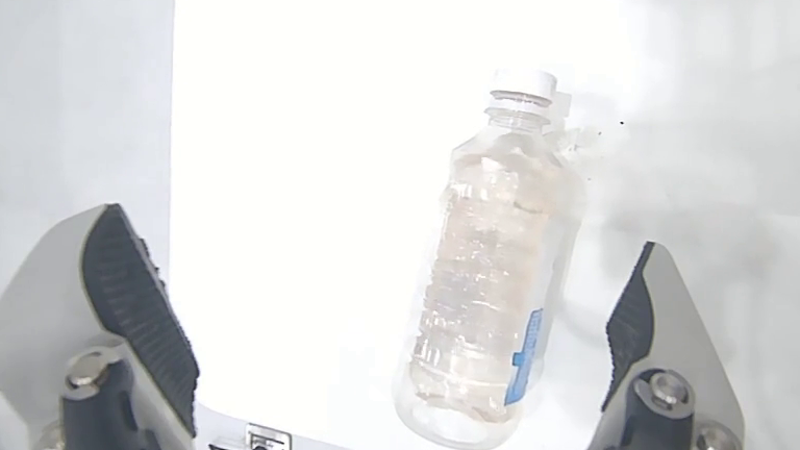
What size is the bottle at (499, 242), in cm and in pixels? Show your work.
Physical size: about 21.2 cm
Edges: (449, 446), (542, 72)
Size in pixels = sqrt((542 - 449)^2 + (446 - 72)^2) = 385 px
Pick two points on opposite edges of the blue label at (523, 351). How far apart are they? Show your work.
Physical size: about 4.6 cm
Edges: (511, 404), (533, 311)
Size in pixels = sqrt((533 - 511)^2 + (404 - 311)^2) = 96 px
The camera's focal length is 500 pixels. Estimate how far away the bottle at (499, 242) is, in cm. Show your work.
Depth = focal length * physical size / size in pixels = 500 * 21.2 / 385 = 27.5 cm
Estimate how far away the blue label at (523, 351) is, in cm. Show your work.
Depth = focal length * physical size / size in pixels = 500 * 4.6 / 96 = 24.0 cm
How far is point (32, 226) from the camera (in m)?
1.304
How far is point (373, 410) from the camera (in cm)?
31.3
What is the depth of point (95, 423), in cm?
7.7
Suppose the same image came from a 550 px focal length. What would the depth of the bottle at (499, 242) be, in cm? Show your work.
Depth = focal length * physical size / size in pixels = 550 * 21.2 / 385 = 30.3 cm
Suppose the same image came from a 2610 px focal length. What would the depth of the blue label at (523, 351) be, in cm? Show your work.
Depth = focal length * physical size / size in pixels = 2610 * 4.6 / 96 = 125.1 cm
